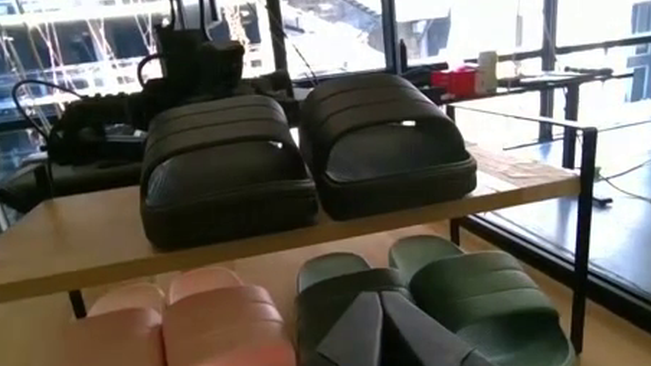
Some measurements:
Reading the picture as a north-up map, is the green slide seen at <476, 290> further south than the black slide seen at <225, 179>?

yes

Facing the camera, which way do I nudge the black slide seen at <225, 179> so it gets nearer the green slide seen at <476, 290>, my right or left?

left

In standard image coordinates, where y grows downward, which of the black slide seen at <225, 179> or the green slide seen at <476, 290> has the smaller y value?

the black slide

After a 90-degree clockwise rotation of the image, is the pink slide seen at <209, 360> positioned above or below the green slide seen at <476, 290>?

above

